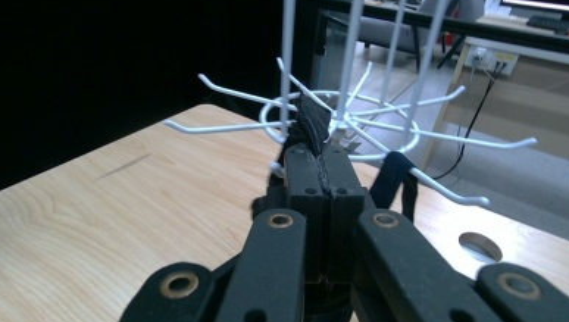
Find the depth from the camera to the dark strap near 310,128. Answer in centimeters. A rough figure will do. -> 13 cm
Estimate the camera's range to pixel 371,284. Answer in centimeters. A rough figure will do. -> 7 cm
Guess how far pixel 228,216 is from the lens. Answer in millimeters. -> 406 mm
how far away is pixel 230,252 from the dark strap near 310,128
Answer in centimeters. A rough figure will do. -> 27 cm
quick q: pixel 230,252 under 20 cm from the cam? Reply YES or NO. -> NO
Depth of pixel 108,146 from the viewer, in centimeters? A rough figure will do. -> 51 cm
